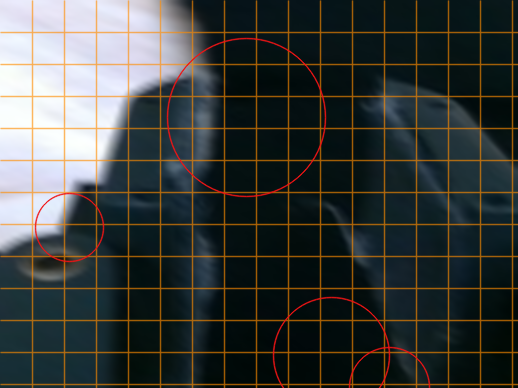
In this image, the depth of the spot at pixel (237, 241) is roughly 135 mm.
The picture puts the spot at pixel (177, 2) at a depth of 168 mm.
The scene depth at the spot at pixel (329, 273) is 130 mm.
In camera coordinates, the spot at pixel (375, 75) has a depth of 158 mm.
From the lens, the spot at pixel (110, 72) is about 159 mm away.
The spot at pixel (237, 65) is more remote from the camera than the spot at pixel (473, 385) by 76 mm.
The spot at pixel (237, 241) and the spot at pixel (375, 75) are 48 mm apart.
